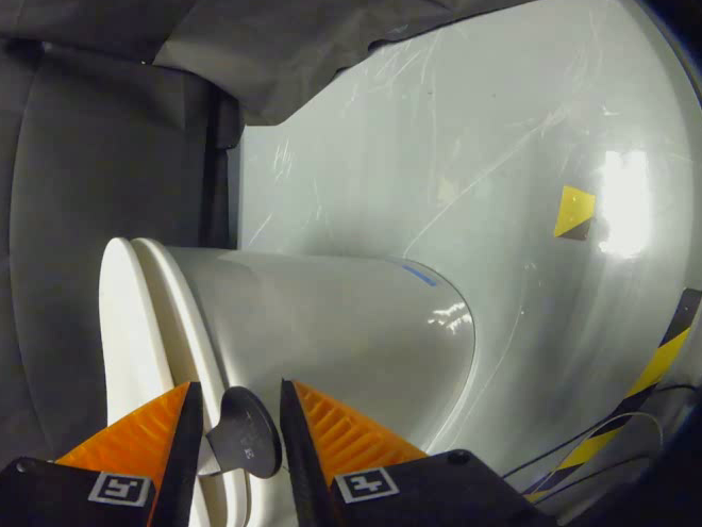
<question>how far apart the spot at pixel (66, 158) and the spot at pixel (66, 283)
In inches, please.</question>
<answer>11.3 inches</answer>
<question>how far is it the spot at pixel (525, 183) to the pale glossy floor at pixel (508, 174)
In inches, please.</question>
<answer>0.8 inches</answer>
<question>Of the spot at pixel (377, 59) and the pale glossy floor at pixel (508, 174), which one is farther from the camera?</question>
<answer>the spot at pixel (377, 59)</answer>
